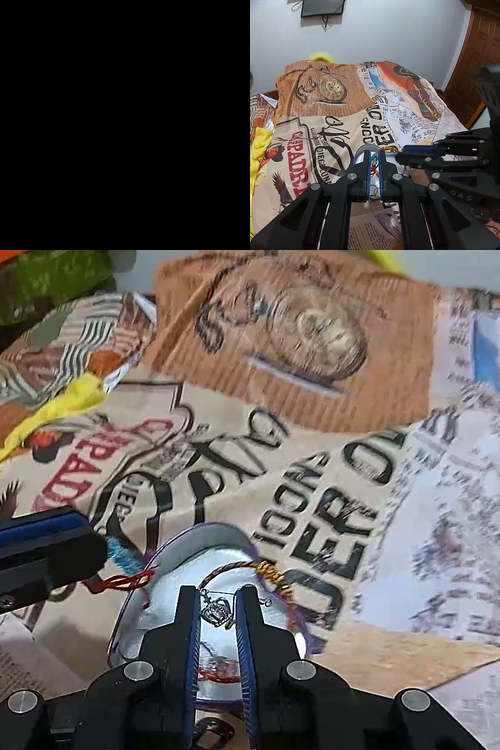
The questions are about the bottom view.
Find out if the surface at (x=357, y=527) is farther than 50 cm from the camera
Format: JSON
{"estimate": false}
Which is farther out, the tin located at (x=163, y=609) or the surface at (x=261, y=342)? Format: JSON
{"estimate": "surface at (x=261, y=342)"}
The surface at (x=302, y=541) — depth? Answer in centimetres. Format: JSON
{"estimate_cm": 22.7}
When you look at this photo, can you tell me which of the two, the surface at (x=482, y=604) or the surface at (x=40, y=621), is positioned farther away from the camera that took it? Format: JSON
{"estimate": "surface at (x=40, y=621)"}
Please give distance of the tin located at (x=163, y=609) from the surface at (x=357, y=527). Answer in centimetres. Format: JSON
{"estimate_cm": 13.0}
